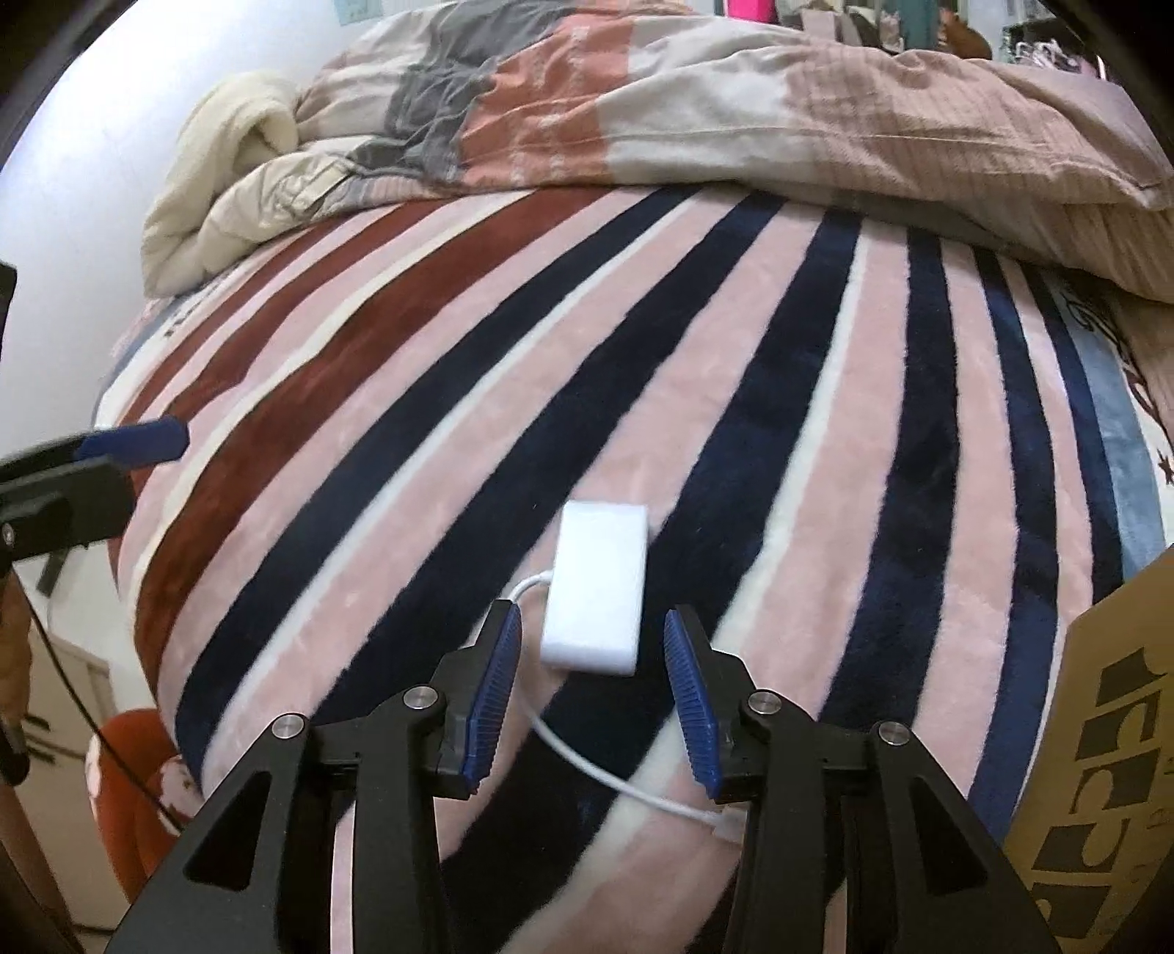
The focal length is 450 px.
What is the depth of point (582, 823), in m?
0.103
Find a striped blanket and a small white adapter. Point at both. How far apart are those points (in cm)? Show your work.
Striped blanket: at (890, 448), depth ≈ 15.1 cm
Small white adapter: at (596, 588), depth ≈ 12.7 cm
Offset in the image plane ≈ 12.8 cm
Depth offset = 15.1 - 12.7 = 2.4 cm
Straight-line distance = √(offset in the image plane² + depth offset²) = √(12.8² + 2.4²) = 13.0 cm
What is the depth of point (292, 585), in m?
0.153
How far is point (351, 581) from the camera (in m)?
0.152
